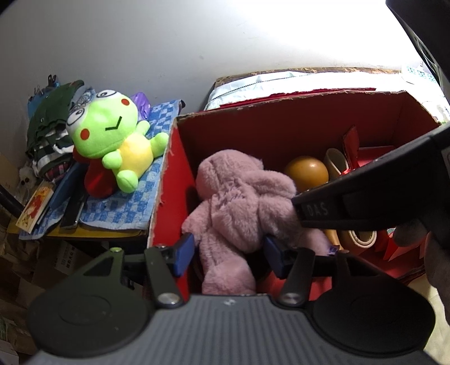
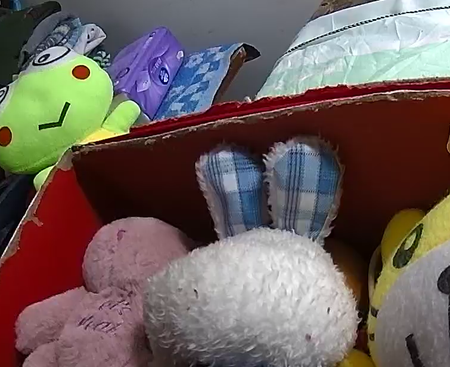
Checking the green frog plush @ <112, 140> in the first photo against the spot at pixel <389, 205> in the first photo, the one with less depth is the spot at pixel <389, 205> in the first photo.
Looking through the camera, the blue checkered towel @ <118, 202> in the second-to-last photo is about 0.356 m away.
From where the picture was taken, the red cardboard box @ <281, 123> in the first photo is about 0.219 m away.
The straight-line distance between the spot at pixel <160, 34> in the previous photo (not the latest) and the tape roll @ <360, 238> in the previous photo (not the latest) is 0.670 m.
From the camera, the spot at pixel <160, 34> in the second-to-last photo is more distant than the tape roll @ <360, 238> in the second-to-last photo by 0.277 m.
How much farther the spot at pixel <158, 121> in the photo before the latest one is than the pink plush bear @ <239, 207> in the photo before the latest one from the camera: 0.350 m.
